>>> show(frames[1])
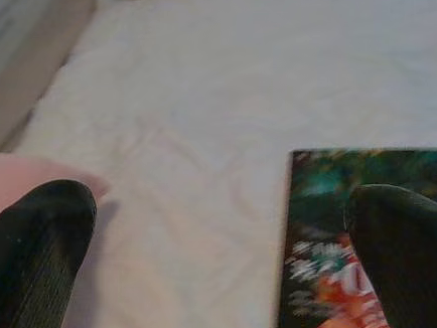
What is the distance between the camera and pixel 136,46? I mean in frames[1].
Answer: Roughly 0.768 metres.
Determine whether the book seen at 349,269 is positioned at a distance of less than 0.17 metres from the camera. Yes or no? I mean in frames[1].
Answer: no
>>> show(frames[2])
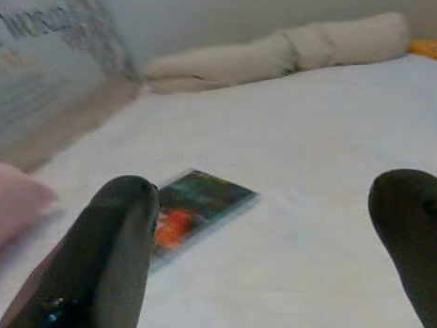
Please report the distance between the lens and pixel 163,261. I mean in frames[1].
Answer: I'd estimate 0.359 metres.
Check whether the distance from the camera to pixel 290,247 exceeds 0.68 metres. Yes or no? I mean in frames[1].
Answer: no
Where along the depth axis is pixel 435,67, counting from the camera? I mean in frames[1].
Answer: Looks like 0.496 metres.
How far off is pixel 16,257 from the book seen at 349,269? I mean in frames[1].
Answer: Somewhere around 0.279 metres.
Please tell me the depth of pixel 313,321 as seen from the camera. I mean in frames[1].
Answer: Roughly 0.283 metres from the viewpoint.
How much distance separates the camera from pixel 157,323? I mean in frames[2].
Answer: It's 0.350 metres away.
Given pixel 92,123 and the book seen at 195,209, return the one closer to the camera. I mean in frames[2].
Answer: It looks like the book seen at 195,209 is nearer.
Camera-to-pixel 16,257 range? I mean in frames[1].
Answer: The depth is 0.065 metres.
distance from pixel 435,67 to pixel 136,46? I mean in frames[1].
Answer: About 0.504 metres.
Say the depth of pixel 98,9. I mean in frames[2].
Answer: It's 1.292 metres away.
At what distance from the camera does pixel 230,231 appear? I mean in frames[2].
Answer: Around 0.457 metres.
